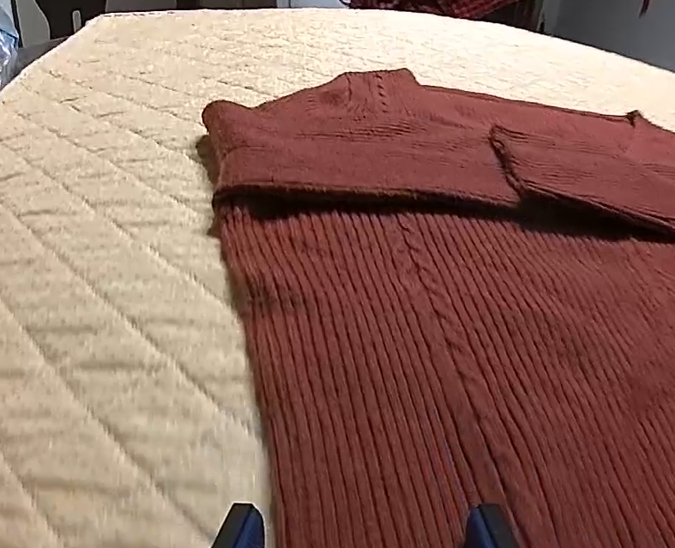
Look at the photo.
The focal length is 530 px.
Point to a cream quilted cover, then give the depth in cm. Return JSON.
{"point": [8, 340], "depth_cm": 16}
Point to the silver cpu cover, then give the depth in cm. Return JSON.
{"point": null, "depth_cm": null}
From this vantage point, how far off is the surface at x=308, y=485 in cm? A rough figure will do. Return JSON.
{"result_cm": 12}
Given the surface at x=342, y=407 and the surface at x=368, y=328, return the one farther from the camera. Return JSON.
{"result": "surface at x=368, y=328"}
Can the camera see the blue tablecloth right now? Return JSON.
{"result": false}
